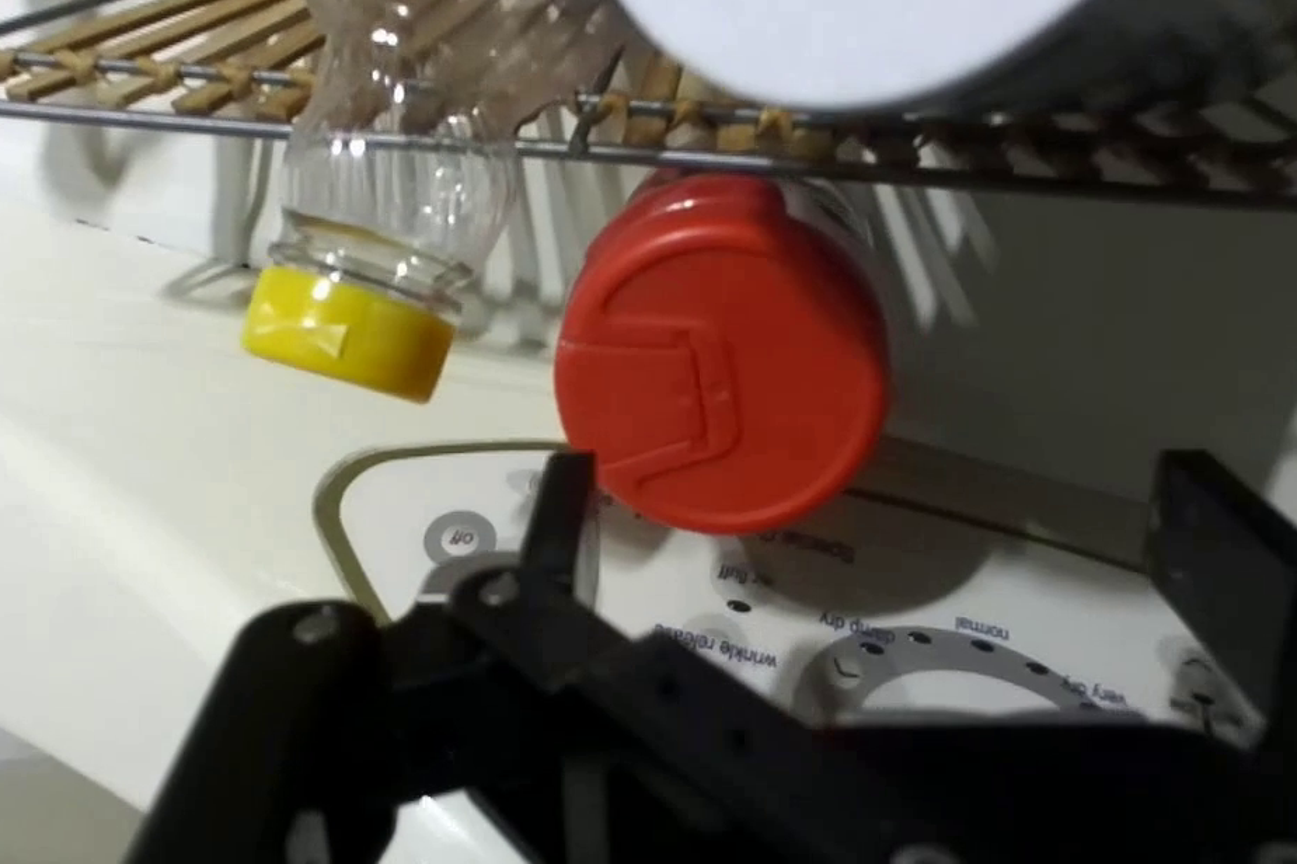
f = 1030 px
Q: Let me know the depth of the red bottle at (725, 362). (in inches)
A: about 7.5 in
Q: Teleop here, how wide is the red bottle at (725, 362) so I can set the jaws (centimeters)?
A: about 6.2 cm
